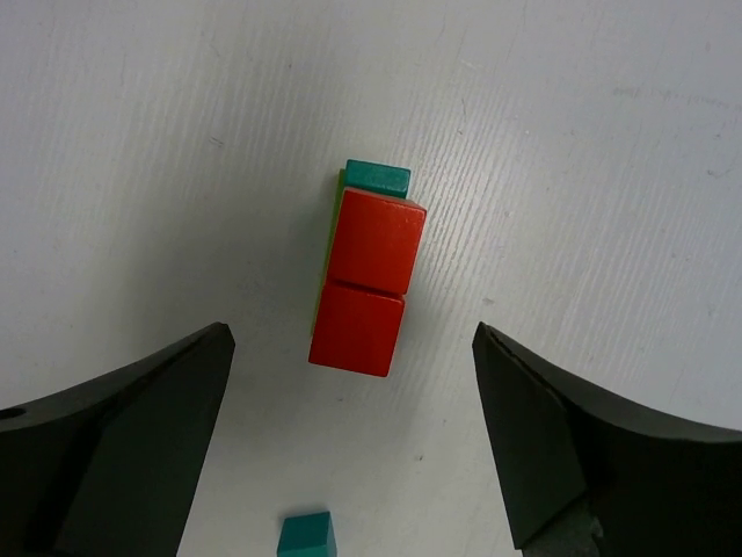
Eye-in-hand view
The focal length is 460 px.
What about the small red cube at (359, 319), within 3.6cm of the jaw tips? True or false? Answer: True
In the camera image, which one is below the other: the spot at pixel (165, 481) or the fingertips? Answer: The spot at pixel (165, 481)
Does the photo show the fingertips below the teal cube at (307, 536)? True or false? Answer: False
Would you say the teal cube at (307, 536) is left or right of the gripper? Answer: Left
